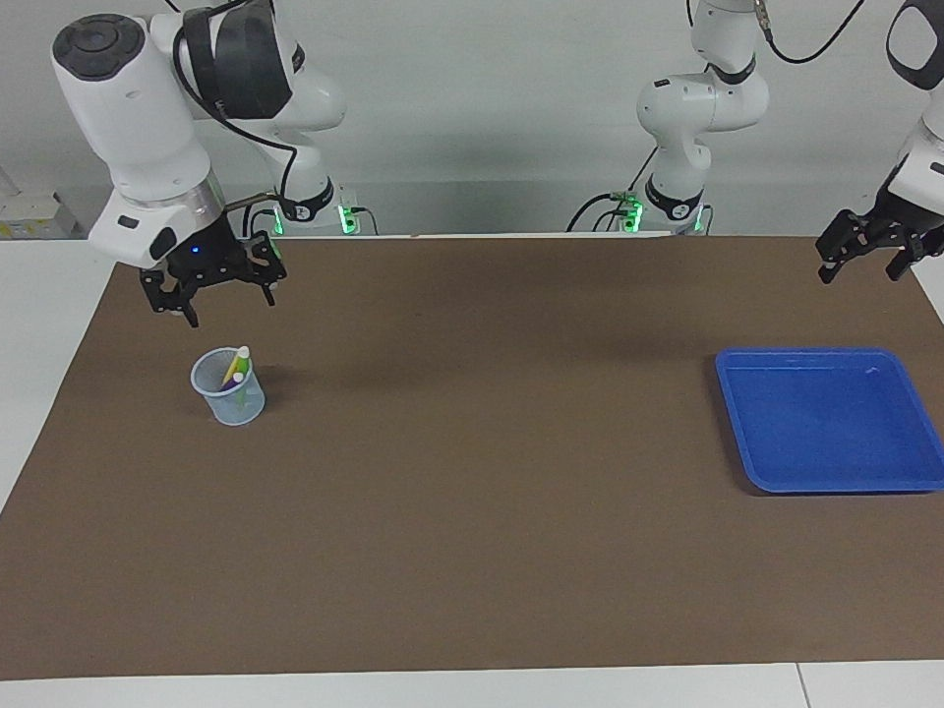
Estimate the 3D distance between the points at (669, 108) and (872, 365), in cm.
58.7
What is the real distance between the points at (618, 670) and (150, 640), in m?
0.618
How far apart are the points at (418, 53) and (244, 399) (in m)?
1.054
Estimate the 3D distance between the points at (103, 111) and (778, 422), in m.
0.988
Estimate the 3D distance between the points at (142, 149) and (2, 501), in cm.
70.6
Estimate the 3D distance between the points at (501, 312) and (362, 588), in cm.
53.9
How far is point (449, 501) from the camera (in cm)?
92.1
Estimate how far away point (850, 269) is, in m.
1.209
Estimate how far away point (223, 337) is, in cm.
108.7
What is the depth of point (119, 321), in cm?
110.4
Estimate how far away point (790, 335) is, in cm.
111.1
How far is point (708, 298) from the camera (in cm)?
116.1
